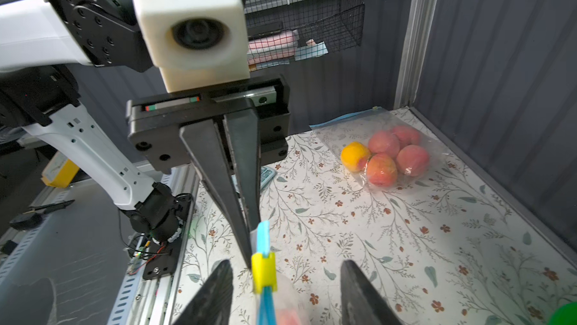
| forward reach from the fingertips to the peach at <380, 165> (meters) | 0.36 |
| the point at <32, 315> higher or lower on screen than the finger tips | lower |
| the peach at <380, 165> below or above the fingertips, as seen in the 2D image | above |
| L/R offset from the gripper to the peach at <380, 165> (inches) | 8 to the right |
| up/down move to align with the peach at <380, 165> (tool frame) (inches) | 6 down |
